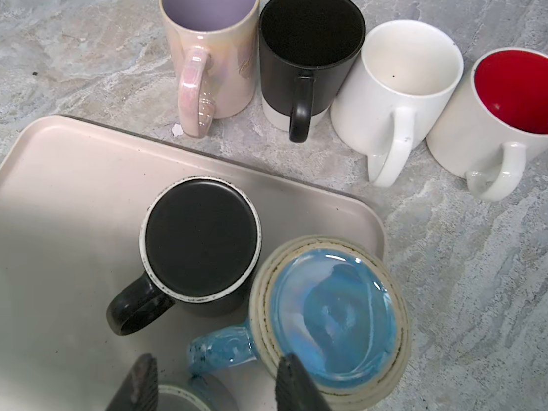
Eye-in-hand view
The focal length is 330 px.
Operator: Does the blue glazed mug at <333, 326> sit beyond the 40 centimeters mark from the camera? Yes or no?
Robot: No
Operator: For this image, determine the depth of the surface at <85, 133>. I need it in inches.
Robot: About 13.2 inches
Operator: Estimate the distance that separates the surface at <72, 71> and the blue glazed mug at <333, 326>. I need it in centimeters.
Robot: About 39.1 centimeters
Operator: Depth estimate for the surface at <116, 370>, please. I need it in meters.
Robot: About 0.263 meters
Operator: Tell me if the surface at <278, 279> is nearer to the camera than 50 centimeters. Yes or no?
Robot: Yes
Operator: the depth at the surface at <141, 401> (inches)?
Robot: About 2.9 inches
